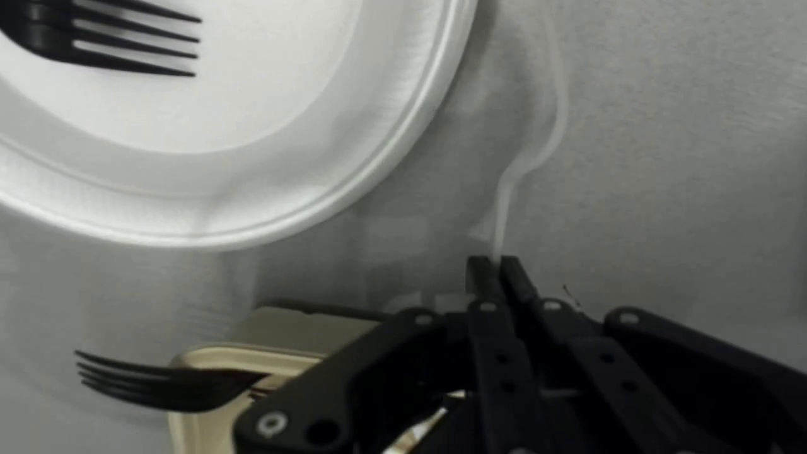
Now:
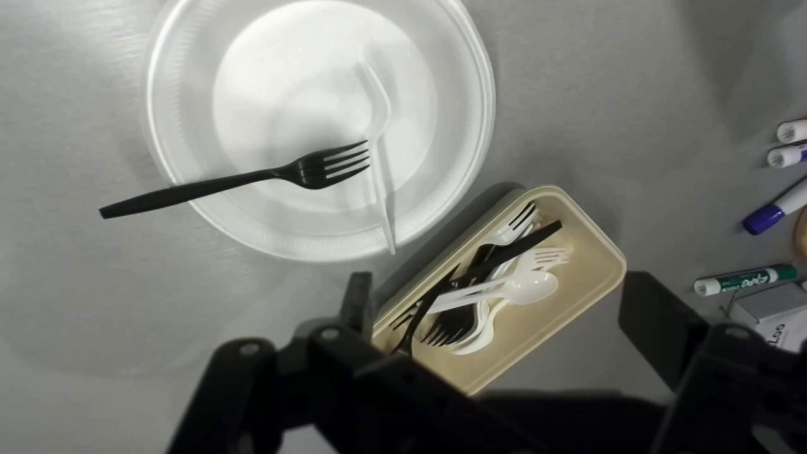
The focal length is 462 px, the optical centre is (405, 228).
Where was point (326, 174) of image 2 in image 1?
[76, 37]
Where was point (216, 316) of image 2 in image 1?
out of view
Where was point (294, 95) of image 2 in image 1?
out of view
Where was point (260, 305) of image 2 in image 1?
out of view
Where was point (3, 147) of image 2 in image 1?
out of view
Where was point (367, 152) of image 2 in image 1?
[194, 46]
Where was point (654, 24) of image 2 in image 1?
[787, 54]
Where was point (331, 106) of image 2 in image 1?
out of view
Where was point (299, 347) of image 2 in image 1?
on the gripper
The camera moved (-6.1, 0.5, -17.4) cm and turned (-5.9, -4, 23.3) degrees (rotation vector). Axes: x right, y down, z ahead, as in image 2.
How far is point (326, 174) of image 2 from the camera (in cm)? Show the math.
Same point in image 1: (76, 37)
Lens distortion: small
Without the rotation = (76, 37) rotated by (5.9, 4, -23.3) degrees = (56, 131)
Parallax in x = 56 - 326 = -270 px
Pixels from centre = 56 - 405 = -349 px
Depth = (focal length * move right - pixels from centre * move ahead) / parallax = (462 * (-6.1) - (-349) * (-17.4)) / (-270) = (-2818.2 - 6072.6) / (-270) = -8890.8 / (-270) = 32.9 cm
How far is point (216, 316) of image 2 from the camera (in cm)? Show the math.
Same point in image 1: out of view, so can't triangulate
Depth by eye ~ 40.8 cm
